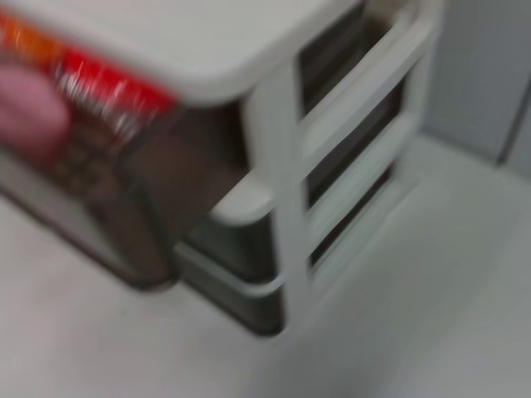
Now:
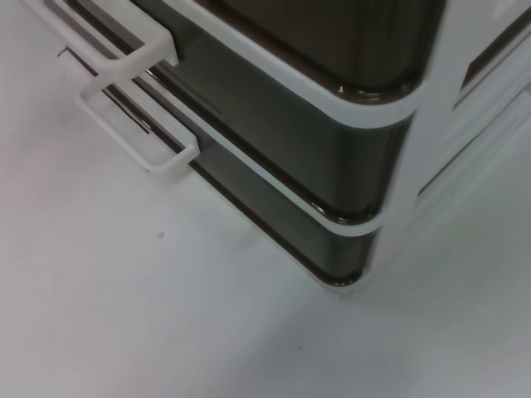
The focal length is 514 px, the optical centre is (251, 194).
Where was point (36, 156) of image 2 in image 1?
[11, 278]
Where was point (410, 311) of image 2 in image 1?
[314, 372]
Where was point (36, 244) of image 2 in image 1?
[13, 350]
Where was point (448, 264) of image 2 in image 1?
[339, 332]
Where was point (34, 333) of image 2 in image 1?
out of view
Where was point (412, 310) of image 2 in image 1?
[316, 371]
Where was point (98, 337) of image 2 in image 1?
out of view
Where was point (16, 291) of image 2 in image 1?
out of view
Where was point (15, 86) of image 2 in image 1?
out of view
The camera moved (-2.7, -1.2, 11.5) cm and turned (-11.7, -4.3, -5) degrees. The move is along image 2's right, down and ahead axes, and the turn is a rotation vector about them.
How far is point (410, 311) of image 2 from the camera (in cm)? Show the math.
Same point in image 1: (314, 372)
Lens distortion: small
Without the rotation = (314, 372) rotated by (11.7, 4.3, 5) degrees = (339, 268)
Shift in x = 339 - 410 = -71 px
Pixels from centre = 339 - 251 = 88 px
Depth = (focal length * move right - pixels from centre * move ahead) / shift = (514 * (-2.7) - 88 * 11.5) / (-71) = (-1387.8 - 1012) / (-71) = -2399.8 / (-71) = 33.8 cm
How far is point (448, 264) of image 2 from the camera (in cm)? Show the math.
Same point in image 1: (339, 332)
Lens distortion: small
Without the rotation = (339, 332) rotated by (11.7, 4.3, 5) degrees = (368, 234)
Shift in x = 368 - 448 = -80 px
Pixels from centre = 368 - 251 = 117 px
Depth = (focal length * move right - pixels from centre * move ahead) / shift = (514 * (-2.7) - 117 * 11.5) / (-80) = (-1387.8 - 1345.5) / (-80) = -2733.3 / (-80) = 34.2 cm
